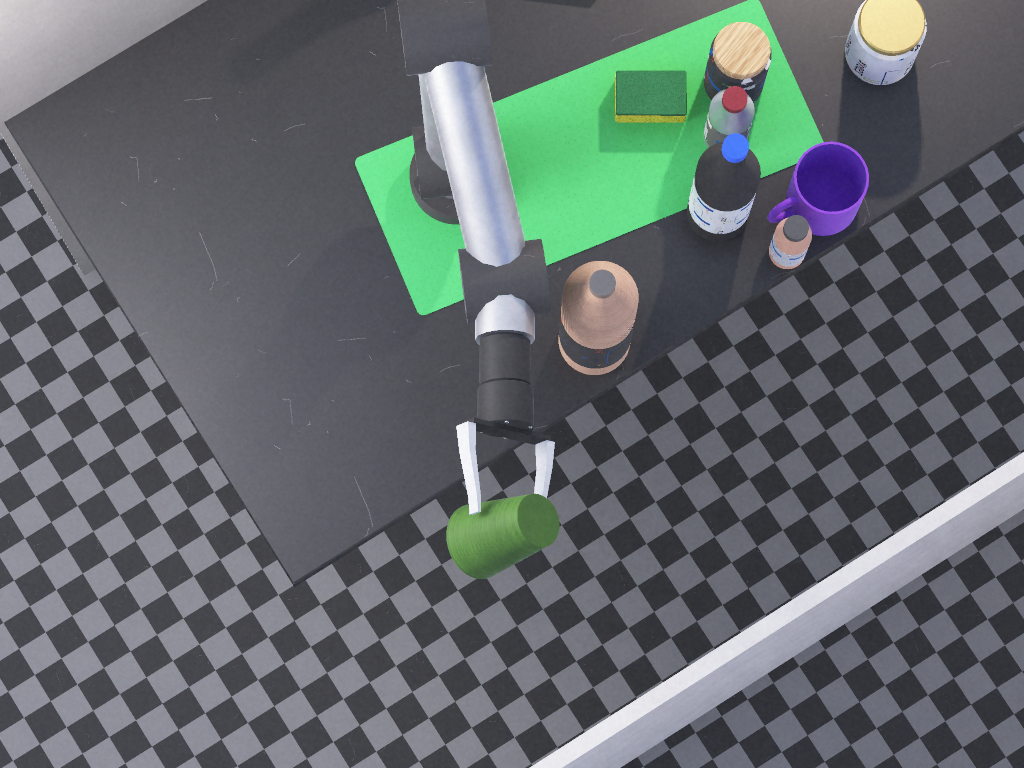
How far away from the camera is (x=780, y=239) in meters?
3.682

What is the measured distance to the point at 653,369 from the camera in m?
4.577

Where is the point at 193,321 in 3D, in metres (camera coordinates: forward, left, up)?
(3.757, 0.390, 0.077)

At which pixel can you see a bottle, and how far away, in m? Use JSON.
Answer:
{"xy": [790, 242], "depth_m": 3.672}

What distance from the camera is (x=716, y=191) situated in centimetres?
358.1

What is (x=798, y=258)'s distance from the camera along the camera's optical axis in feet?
12.220

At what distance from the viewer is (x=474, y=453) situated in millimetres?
3386

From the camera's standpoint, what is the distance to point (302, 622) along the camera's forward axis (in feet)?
14.770

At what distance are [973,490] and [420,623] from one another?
1.150m

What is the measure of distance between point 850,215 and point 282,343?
2.324ft

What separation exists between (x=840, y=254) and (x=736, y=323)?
0.190 m

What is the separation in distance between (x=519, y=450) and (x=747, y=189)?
1056 millimetres

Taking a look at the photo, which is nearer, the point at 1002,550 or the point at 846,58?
the point at 846,58

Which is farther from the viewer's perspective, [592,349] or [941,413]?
[941,413]

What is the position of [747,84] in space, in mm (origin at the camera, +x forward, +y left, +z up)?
(3698, -284, 361)

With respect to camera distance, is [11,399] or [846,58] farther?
[11,399]

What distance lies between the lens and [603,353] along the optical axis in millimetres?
3621

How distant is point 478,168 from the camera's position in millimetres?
3416
